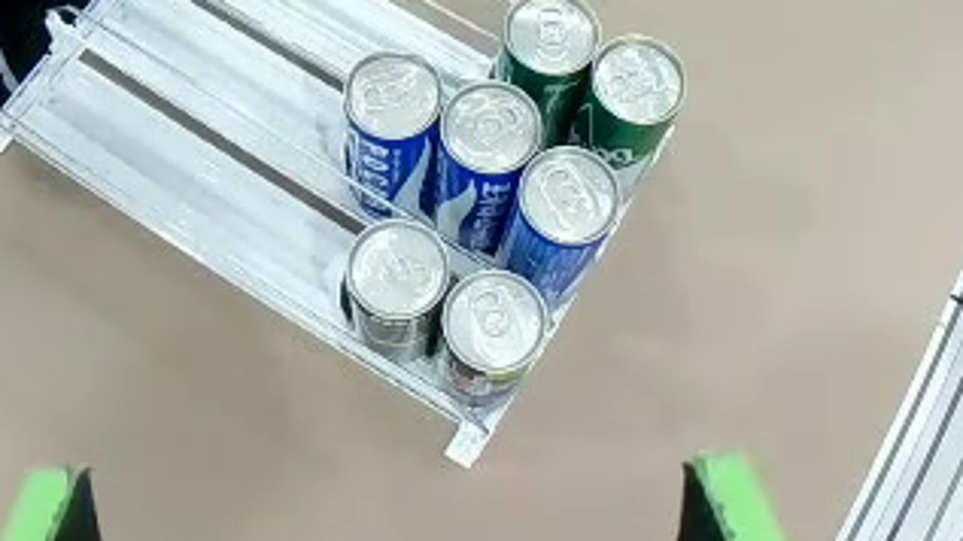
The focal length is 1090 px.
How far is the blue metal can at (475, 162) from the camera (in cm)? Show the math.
Physical span ≈ 4.2 cm
Opposite edges: (440, 151), (520, 178)
Apparent span = √((520 − 440)² + (178 − 151)²) = 84 px
Depth = focal length × physical span ÷ apparent span = 1090 × 4.2 ÷ 84 = 54.5 cm
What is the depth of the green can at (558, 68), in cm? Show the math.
Physical span ≈ 4.8 cm
Opposite edges: (502, 51), (589, 78)
Apparent span = √((589 − 502)² + (78 − 51)²) = 91 px
Depth = focal length × physical span ÷ apparent span = 1090 × 4.8 ÷ 91 = 57.5 cm
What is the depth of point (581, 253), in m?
0.546
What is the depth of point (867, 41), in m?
0.735
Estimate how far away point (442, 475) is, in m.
0.619
